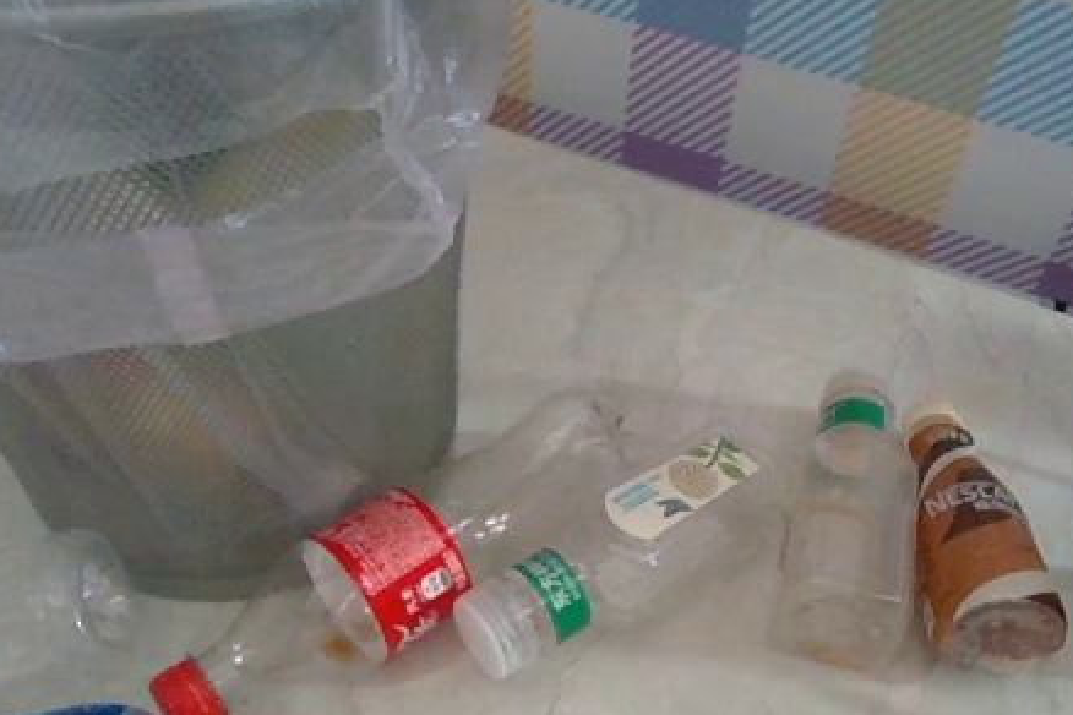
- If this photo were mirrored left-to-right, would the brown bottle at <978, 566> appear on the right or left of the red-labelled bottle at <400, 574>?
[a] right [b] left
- b
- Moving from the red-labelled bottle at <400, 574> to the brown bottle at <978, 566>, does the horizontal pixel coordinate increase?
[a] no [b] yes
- b
